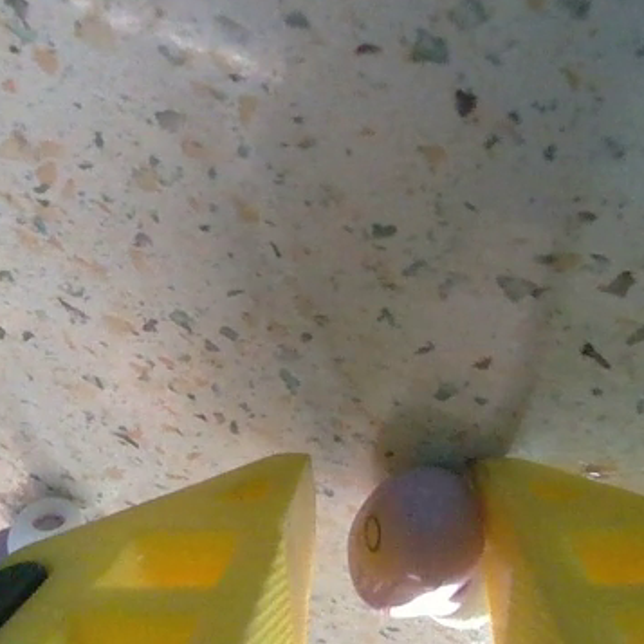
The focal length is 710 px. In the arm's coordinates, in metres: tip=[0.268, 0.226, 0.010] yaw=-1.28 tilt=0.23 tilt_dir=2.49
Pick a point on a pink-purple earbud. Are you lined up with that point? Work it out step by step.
Pink-purple earbud: at (412, 534)
Going straight down, the gripper lands at: (397, 487)
Gap right in the picture ≈ 0.004 m
Gap up in the picture ≈ 0.004 m
Picture right, in the arm's axes = (cos(yaw), sin(yaw)) = (cos(-1.28), sin(-1.28)) = (0.287, -0.958)
Picture up, in the arm's axes = (-sin(yaw), cos(yaw)) = (0.958, 0.287)
Move = gap right * picture right + gap up * picture up = 0.004 * (0.287, -0.958) + 0.004 * (0.958, 0.287) = (0.005, -0.003) m
Goal = tip + move = (0.268, 0.226) + (0.005, -0.003) = (0.273, 0.223) m
Length of the move = sqrt(0.005^2 + (-0.003)^2) = 0.006 m
Lined up (within 0.02 m)? 0.006 < 0.02, so yes
